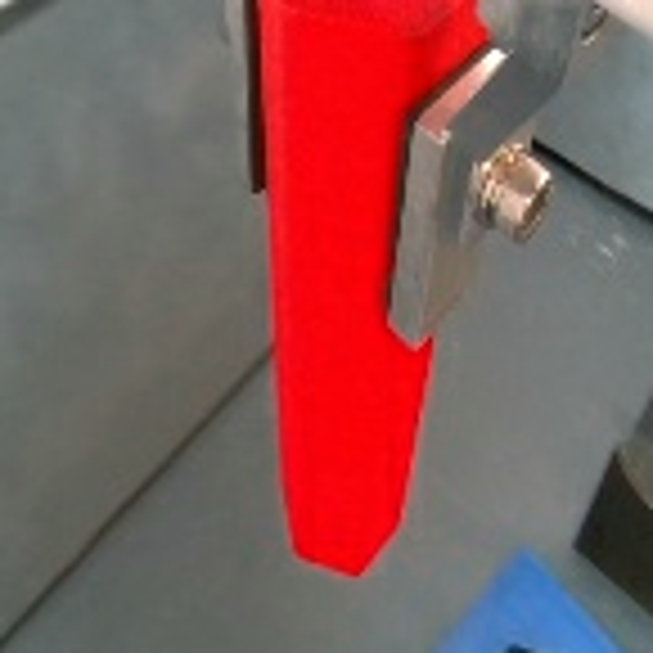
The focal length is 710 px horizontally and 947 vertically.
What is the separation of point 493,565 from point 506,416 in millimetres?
82

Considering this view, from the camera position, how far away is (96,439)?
0.409 m

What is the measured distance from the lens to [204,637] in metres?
0.383

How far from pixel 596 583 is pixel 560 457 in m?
0.065

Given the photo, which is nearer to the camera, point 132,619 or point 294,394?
point 294,394

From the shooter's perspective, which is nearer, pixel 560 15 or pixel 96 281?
pixel 560 15

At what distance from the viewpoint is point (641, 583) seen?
1.267 feet

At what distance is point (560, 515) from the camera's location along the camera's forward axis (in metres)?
0.423

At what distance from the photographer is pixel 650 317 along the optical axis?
504 mm

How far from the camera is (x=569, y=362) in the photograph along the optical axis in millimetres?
483

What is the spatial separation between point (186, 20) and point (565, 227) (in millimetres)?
302

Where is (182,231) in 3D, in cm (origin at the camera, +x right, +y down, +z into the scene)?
(-9.1, -4.4, 44.5)

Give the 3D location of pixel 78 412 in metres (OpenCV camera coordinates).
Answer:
(-0.144, 0.037, 0.404)

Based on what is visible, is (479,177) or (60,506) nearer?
(479,177)

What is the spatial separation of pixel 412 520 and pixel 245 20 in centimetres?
31.6

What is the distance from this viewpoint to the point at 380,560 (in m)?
0.407

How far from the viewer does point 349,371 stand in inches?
7.12

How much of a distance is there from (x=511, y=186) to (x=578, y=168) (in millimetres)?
494

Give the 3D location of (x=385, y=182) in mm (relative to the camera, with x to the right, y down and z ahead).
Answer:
(12, -22, 143)

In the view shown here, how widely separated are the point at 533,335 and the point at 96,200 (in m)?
0.297

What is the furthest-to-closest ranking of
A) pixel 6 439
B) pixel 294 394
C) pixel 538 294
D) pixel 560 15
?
pixel 538 294
pixel 6 439
pixel 294 394
pixel 560 15

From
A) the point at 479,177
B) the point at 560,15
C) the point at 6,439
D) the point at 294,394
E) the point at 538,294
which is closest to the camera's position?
the point at 560,15

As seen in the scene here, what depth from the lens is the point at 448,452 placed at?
44.6cm
